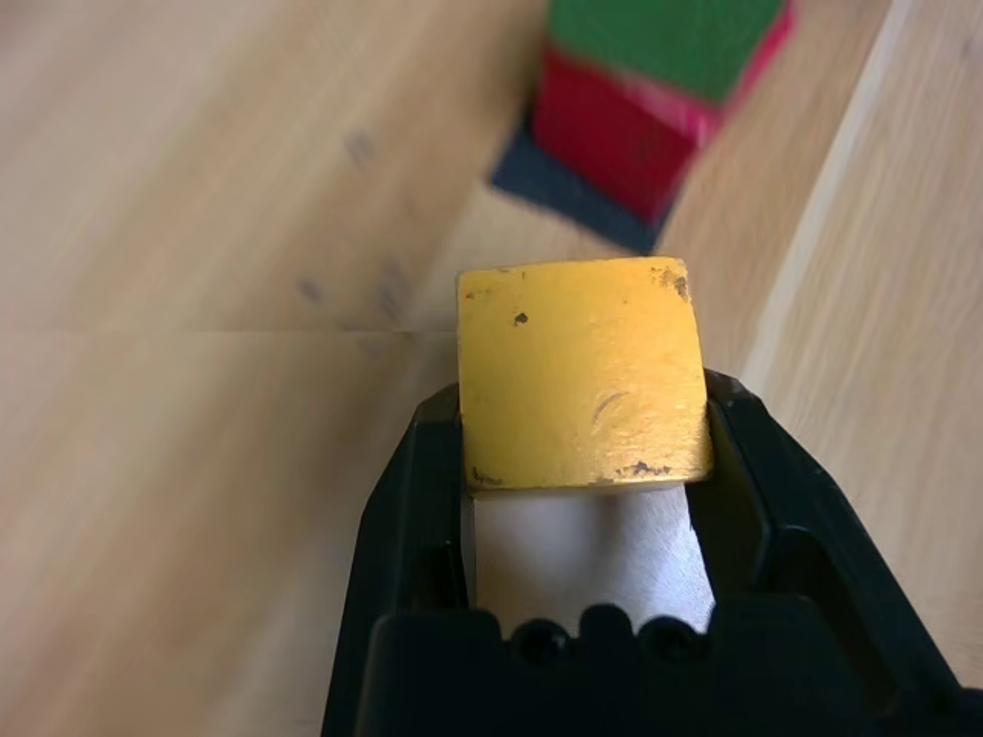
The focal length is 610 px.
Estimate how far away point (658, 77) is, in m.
0.135
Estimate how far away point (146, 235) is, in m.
0.159
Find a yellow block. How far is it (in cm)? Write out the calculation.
Pixel: (582, 373)
Edge pixels: (459, 384), (702, 367)
Size in the image = √((702 − 459)² + (384 − 367)²) = 244 px
Actual size ≈ 4.1 cm
Distance from the camera = focal length × actual size / size in the image = 610 × 4.1 / 244 = 10.2 cm
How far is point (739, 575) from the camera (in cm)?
8.8
